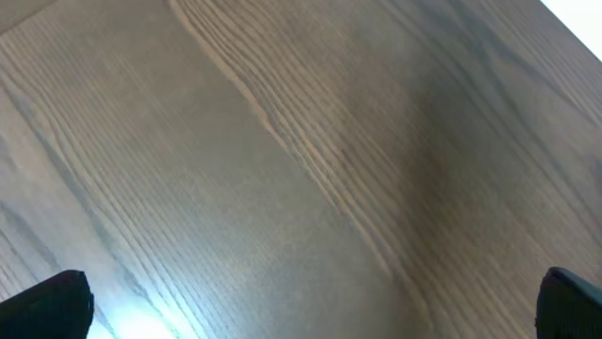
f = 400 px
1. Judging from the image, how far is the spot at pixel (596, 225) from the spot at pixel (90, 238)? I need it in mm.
Just about 522 mm.
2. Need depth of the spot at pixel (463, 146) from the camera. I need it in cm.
Depth: 44.0 cm.
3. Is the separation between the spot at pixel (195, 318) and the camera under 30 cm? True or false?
False
